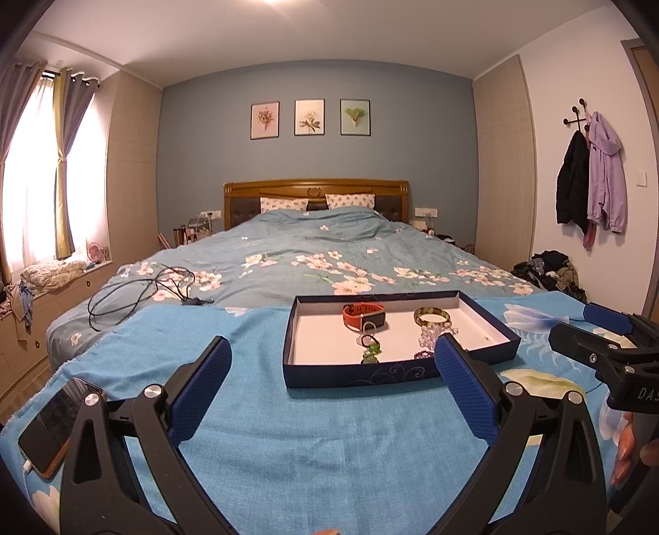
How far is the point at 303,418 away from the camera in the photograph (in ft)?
0.665

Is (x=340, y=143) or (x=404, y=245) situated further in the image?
(x=340, y=143)

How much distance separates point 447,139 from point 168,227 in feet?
10.560

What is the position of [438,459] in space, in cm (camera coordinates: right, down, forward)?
(8.6, 15.8, 14.7)

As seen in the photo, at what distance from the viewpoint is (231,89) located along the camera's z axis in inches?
81.32

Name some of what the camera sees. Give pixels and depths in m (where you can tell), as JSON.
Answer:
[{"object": "gold-green bangle", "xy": [432, 317]}, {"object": "phone", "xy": [56, 424]}, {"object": "red smartwatch", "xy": [365, 315], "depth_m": 0.356}, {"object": "dark blue shallow tray", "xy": [354, 377], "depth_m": 0.244}]

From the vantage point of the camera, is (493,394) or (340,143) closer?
(493,394)

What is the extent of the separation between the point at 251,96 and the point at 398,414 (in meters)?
2.825

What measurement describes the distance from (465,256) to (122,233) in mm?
2805

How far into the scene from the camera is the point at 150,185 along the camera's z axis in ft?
7.158

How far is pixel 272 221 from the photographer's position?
78.58 inches

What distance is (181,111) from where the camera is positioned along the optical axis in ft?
6.866

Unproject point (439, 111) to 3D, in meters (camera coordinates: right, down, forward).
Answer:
(1.136, -1.637, 2.167)

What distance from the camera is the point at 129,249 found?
6.354 feet

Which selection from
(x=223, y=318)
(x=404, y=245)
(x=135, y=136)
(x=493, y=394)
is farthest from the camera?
(x=135, y=136)

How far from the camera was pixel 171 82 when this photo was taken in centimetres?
190.2

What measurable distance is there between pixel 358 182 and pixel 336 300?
2.077 metres

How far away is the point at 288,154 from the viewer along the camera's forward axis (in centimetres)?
228.8
